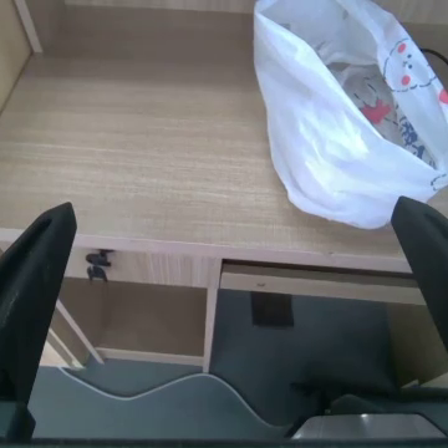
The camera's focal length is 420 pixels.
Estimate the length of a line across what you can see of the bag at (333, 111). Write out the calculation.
Physical span: about 19.4 cm
Endpoints: (268, 123), (444, 91)
Span in the image = sqrt((444 - 268)^2 + (123 - 91)^2) = 179 px
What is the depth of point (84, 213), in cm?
47.5
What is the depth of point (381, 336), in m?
1.123
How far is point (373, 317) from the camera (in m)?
1.154
